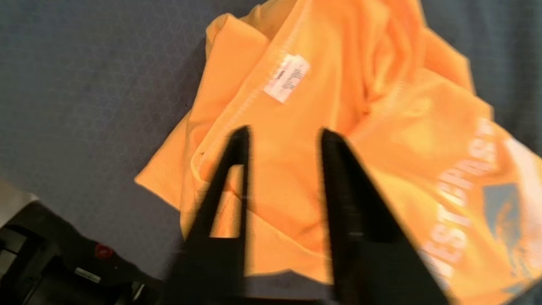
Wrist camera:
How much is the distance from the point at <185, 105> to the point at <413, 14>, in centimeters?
Approximately 15.2cm.

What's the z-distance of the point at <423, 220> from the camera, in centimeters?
Approximately 23.9cm.

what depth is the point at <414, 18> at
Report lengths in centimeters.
Approximately 20.4cm.

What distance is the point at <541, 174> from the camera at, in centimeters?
Approximately 25.2cm.

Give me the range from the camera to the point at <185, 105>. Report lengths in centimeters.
Approximately 22.5cm.

